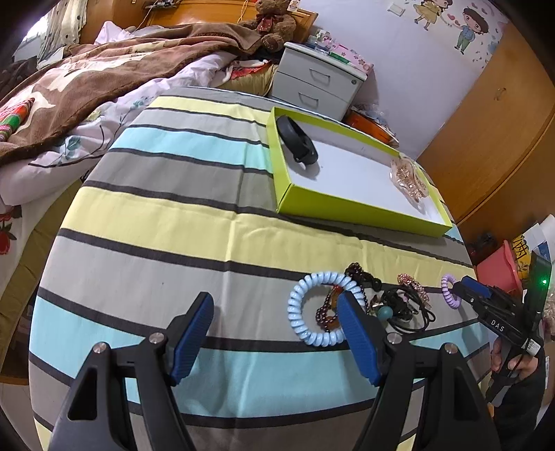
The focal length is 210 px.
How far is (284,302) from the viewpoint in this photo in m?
0.142

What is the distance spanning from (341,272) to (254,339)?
0.090m

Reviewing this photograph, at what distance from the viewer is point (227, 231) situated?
0.157 m

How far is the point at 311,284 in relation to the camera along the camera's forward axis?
0.472 feet

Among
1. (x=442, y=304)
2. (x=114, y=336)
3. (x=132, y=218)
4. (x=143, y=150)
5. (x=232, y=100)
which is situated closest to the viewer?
(x=114, y=336)

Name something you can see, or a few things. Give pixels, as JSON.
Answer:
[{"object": "light blue coil hair tie", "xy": [295, 309]}]

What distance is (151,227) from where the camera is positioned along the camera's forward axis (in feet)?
0.453

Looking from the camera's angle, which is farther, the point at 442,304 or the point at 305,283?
the point at 442,304

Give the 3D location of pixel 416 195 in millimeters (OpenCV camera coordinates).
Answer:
(215, -65, 265)

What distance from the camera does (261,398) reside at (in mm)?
103

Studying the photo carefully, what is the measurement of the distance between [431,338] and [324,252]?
0.519ft

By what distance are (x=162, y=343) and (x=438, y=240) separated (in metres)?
0.364

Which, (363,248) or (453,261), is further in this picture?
(453,261)

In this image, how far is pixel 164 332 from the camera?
77 mm

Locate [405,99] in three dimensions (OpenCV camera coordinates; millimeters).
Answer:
(848, -903, 961)

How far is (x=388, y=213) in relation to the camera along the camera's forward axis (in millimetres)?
191

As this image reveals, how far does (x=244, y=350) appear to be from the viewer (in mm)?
117

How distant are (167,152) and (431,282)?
0.332 metres
